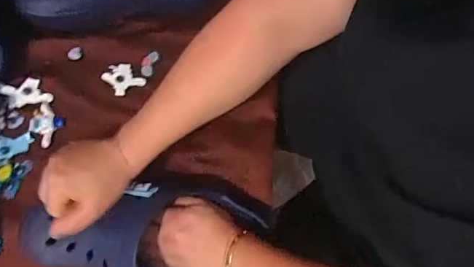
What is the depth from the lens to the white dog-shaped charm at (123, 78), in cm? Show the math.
Opposite edges: (100, 76), (146, 82)
True size across the view ≈ 6.4 cm
Size in pixels = √((146 − 100)² + (82 − 76)²) = 46 px
Focal length ≈ 400 px
Distance = focal length × true size / size in pixels = 400 × 6.4 / 46 = 55.7 cm
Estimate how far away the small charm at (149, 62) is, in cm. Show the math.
Opposite edges: (155, 51), (144, 77)
True size across the view ≈ 3.9 cm
Size in pixels = √((155 − 144)² + (77 − 51)²) = 28 px
Distance = focal length × true size / size in pixels = 400 × 3.9 / 28 = 55.7 cm
